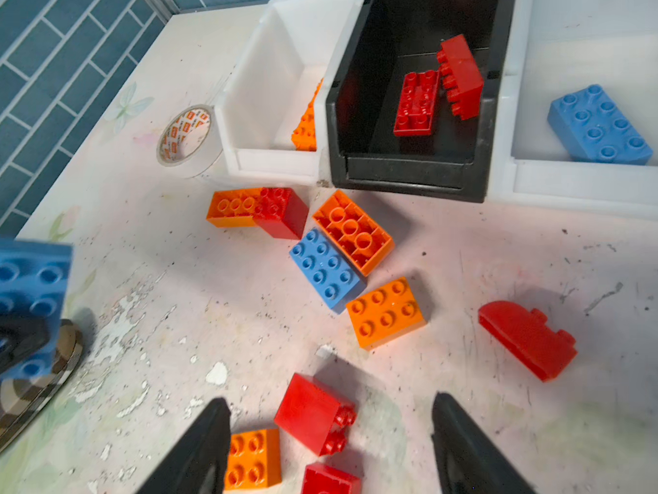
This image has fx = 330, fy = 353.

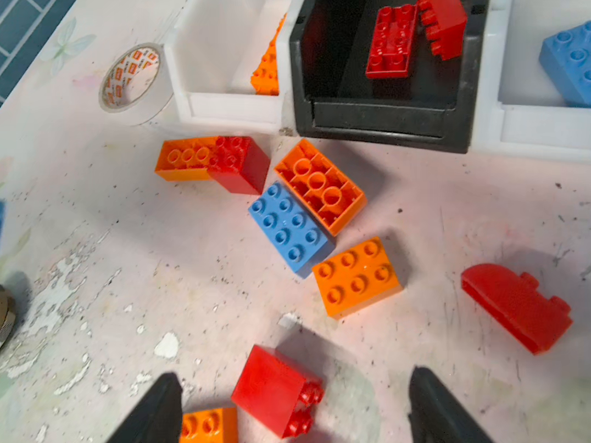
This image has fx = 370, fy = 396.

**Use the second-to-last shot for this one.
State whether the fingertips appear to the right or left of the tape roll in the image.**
right

